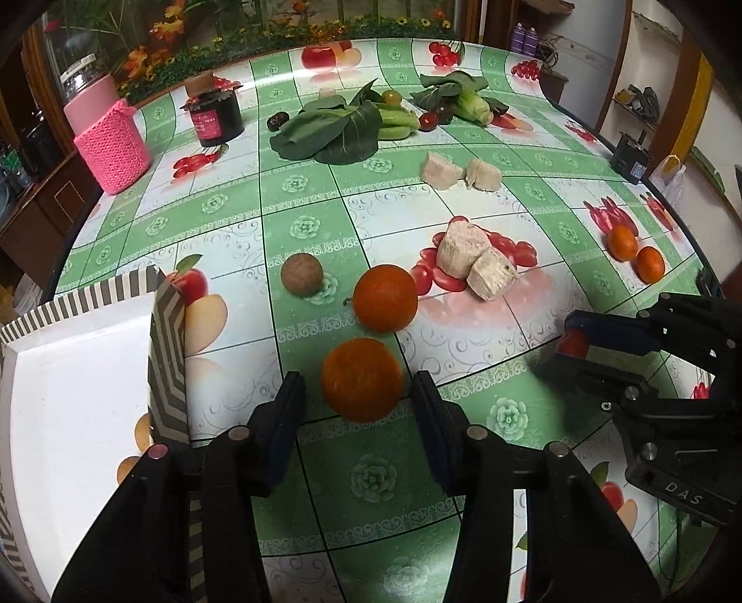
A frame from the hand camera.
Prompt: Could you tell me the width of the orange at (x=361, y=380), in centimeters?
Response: around 3.1 centimeters

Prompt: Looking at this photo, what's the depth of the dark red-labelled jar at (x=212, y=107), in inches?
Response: around 8.7 inches

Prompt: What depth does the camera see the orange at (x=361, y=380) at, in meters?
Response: around 0.099 meters

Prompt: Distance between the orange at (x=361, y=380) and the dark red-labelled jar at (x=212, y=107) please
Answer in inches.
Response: around 12.1 inches

